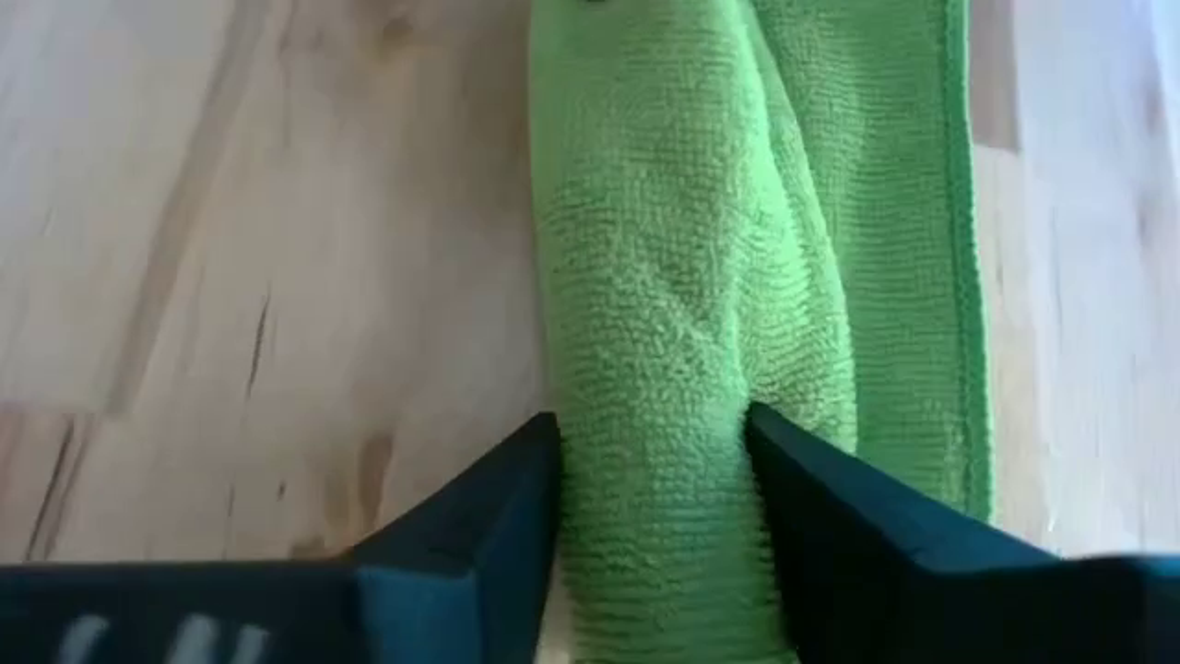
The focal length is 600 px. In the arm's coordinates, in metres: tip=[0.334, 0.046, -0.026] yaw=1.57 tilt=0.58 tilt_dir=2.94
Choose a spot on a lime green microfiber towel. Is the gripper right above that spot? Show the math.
Lime green microfiber towel: at (751, 157)
Spot straight below the gripper: (655, 435)
Error right in the image ≈ 0.015 m
Error up in the image ≈ 0.048 m
Image right, in the arm's axes = (cos(yaw), sin(yaw)) = (cos(1.57), sin(1.57)) = (0.001, 1.000)
Image up, in the arm's axes = (-sin(yaw), cos(yaw)) = (-1.000, 0.001)
Move = error right * image right + error up * image up = 0.015 * (0.001, 1.000) + 0.048 * (-1.000, 0.001) = (-0.048, 0.015) m
Goal = tip + move = (0.334, 0.046) + (-0.048, 0.015) = (0.286, 0.061) m
Length of the move = sqrt((-0.048)^2 + 0.015^2) = 0.050 m
Lined up (within 0.02 m)? 0.050 >= 0.02, so no
